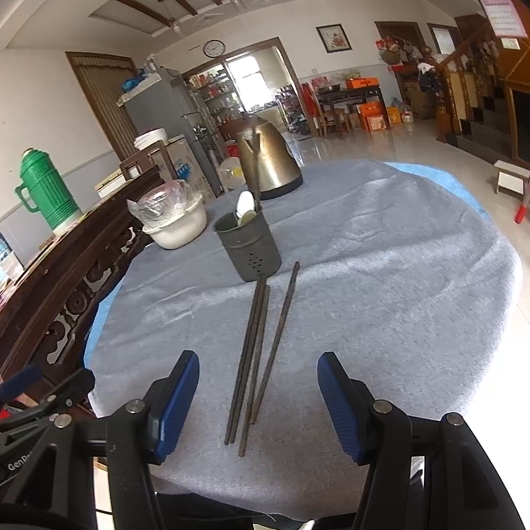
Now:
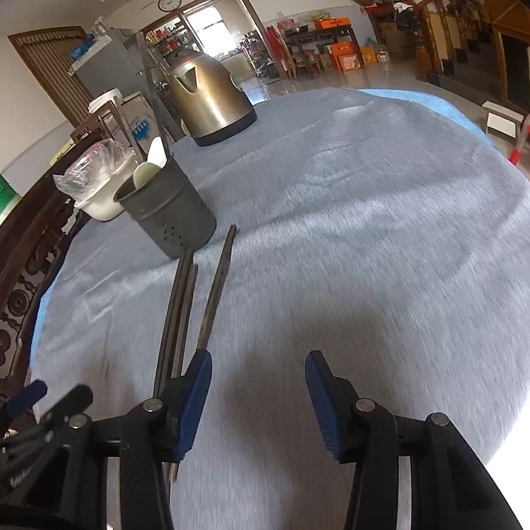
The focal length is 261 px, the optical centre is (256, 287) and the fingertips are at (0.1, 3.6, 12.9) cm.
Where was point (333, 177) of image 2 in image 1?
[364, 235]
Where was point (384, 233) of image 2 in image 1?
[396, 271]
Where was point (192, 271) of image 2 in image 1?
[266, 290]
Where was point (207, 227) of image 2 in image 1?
[276, 262]
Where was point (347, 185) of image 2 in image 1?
[373, 241]
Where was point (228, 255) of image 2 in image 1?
[294, 281]
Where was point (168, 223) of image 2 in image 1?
[255, 254]
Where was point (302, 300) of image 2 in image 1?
[345, 309]
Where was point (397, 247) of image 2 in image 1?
[404, 279]
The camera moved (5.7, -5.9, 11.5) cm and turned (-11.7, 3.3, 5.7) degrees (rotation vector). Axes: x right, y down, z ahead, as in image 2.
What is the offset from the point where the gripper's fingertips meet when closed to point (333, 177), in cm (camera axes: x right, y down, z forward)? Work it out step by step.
In image 1: (364, 235)
Lens distortion: too large to triangulate
Depth by eye ~ 26.7 cm
Right of the camera ~ 8.8 cm
Down from the camera ~ -12.4 cm
From the fingertips = (right, down, depth) - fingertips = (8.8, -12.4, 26.7) - (0.1, 3.6, 12.9) = (8.7, -16.0, 13.8) cm
Would closing now pinch that exact spot? no
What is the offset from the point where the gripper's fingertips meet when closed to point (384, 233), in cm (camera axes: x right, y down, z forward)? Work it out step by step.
In image 1: (396, 271)
Lens distortion: significant, but it mostly cancels in the depth
Without the rotation = (396, 271) rotated by (11.7, -3.3, -5.7) degrees = (377, 204)
Parallax in y = 204 - 233 = -29 px
Pixels from centre = 204 - 287 = -83 px
Depth = (focal length * move down - pixels from centre * move ahead) / parallax = (261 * (-5.9) - (-83) * 11.5) / (-29) = (-1539.9 - (-954.5)) / (-29) = -585.4 / (-29) = 20.2 cm
Right of the camera ~ 11.1 cm
Down from the camera ~ -4.6 cm
From the fingertips = (right, down, depth) - fingertips = (11.1, -4.6, 20.2) - (0.1, 3.6, 12.9) = (11.0, -8.2, 7.3) cm
Would closing now pinch that exact spot? no
